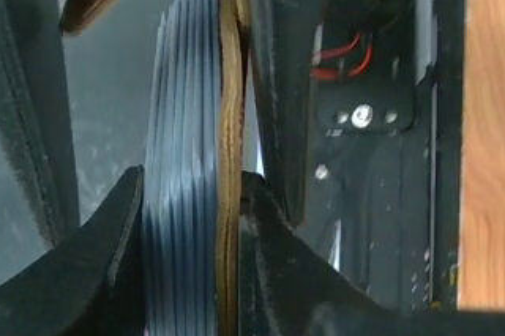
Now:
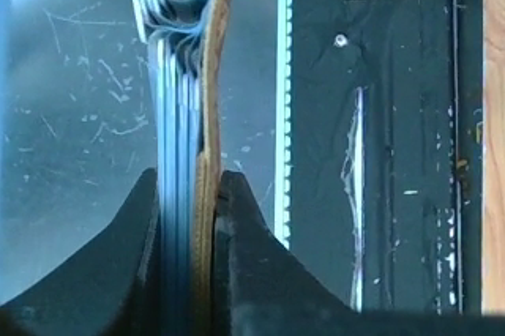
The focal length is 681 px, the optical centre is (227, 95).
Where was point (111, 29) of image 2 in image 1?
[84, 132]
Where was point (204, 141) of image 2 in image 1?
moved
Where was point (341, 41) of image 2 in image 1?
[322, 173]
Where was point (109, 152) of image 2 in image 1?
hidden
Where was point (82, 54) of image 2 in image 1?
hidden
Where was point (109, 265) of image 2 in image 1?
on the gripper
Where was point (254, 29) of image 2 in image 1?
hidden
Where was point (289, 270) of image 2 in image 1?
on the gripper
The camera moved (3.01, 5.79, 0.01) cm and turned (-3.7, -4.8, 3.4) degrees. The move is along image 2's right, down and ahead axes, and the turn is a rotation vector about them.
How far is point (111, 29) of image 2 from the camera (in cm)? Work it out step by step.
Match in image 1: (84, 132)
Lens distortion: small
With the camera's turn undone = (84, 132) rotated by (3.7, 4.8, -3.4) degrees = (144, 94)
Parallax in y = 94 - 29 = 65 px
Pixels from centre = 94 - 95 = -1 px
Depth = (focal length * move down - pixels from centre * move ahead) / parallax = (681 * 5.79 - (-1) * 0.01) / 65 = (3942.99 - (-0.01)) / 65 = 3943 / 65 = 60.7 cm
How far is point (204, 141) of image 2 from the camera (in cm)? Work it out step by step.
Match in image 1: it moved, so can't triangulate
Estimated depth: about 11.3 cm
